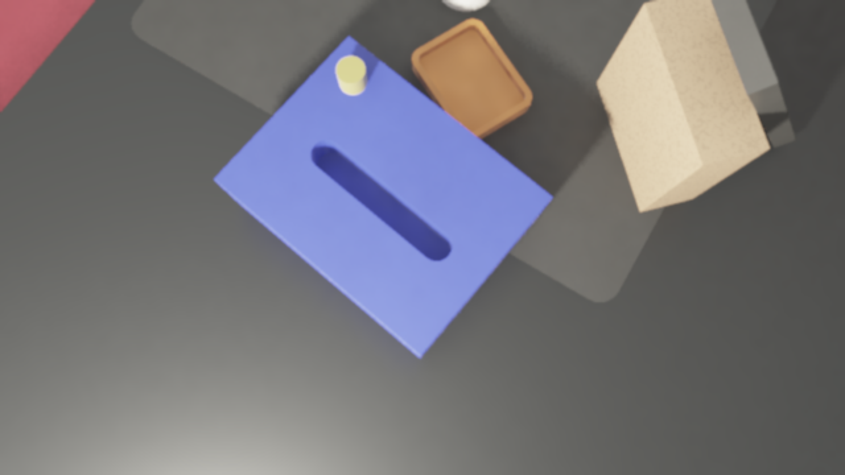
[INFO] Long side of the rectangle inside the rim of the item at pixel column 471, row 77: 3.0 inches
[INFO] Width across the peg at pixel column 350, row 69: 0.8 inches
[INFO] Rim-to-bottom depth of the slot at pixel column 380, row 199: 1.1 inches
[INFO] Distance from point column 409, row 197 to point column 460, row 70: 5.5 inches
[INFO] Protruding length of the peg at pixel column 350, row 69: 0.7 inches
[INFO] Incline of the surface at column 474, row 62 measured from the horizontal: 0 deg
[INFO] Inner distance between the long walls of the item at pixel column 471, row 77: 2.2 inches
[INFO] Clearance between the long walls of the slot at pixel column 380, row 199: 0.8 inches
